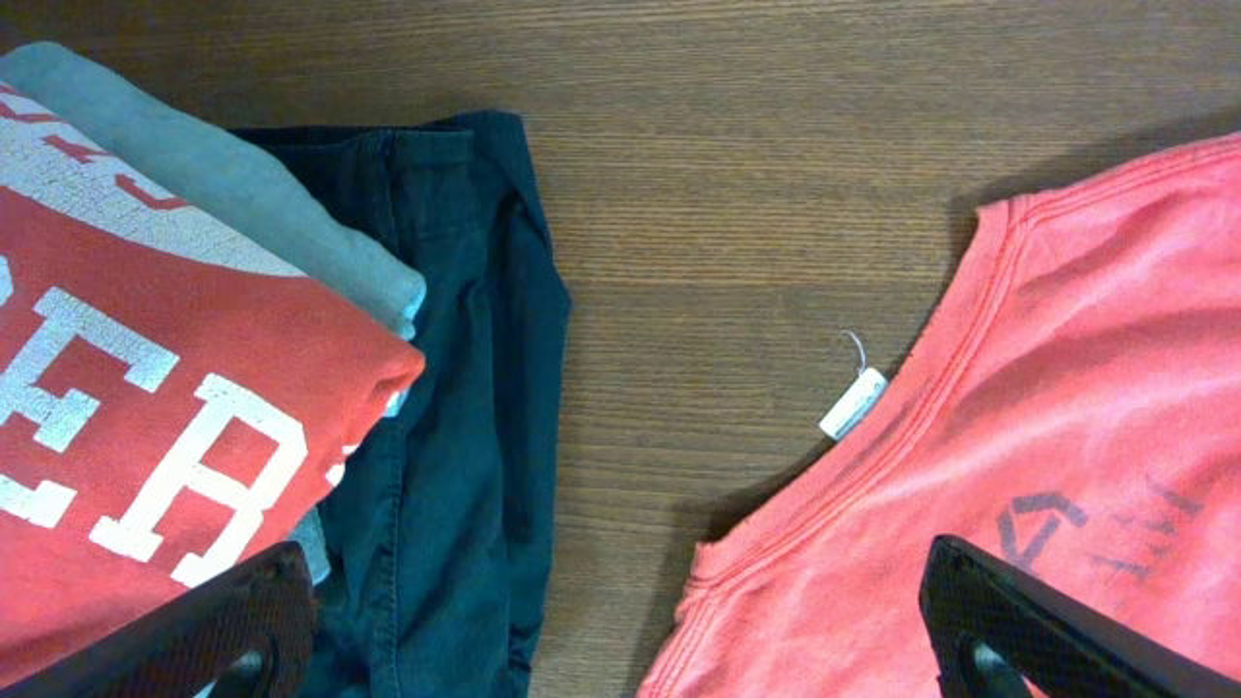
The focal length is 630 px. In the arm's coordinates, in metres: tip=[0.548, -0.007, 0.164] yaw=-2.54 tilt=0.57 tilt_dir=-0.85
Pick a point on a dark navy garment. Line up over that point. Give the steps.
Dark navy garment: pixel (476, 349)
Spot straight below the gripper: (651, 476)
Gap right in the image ≈ -0.067 m
Gap up in the image ≈ 0.049 m
Image right, in the arm's axes = (cos(yaw), sin(yaw)) = (cos(-2.54), sin(-2.54)) = (-0.824, -0.566)
Image up, in the arm's axes = (-sin(yaw), cos(yaw)) = (0.566, -0.824)
Move = gap right × image right + gap up × image up = -0.067 × (-0.824, -0.566) + 0.049 × (0.566, -0.824) = (0.083, -0.002) m
New position = tip + move = (0.548, -0.007) + (0.083, -0.002) = (0.631, -0.009) m
Distance to move = √(0.083² + (-0.002)²) = 0.083 m
Lined up before the move (within 0.02 m)? 0.083 ≥ 0.02, so no
